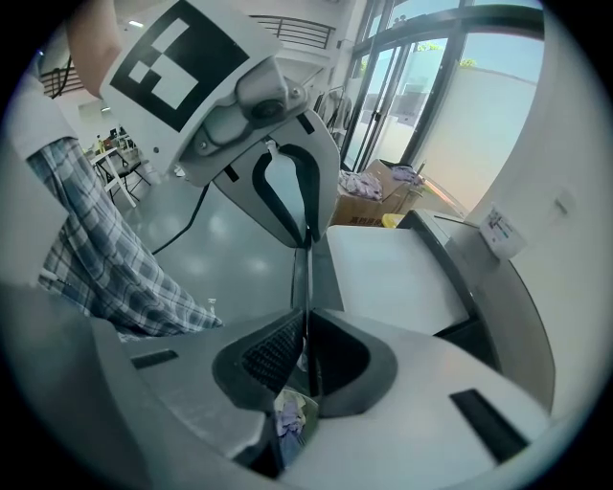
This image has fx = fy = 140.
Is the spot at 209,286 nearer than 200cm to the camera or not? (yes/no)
yes
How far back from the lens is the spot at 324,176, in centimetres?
In this image, the depth of the spot at 324,176 is roughly 11.3cm.
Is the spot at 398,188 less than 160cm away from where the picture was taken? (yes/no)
yes
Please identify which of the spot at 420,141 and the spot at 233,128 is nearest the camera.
Between the spot at 420,141 and the spot at 233,128, the one that comes first in depth is the spot at 233,128.
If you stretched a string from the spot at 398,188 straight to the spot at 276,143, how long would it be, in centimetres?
A straight line from the spot at 398,188 to the spot at 276,143 would be 119.2cm long.
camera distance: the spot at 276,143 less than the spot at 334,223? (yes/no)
yes
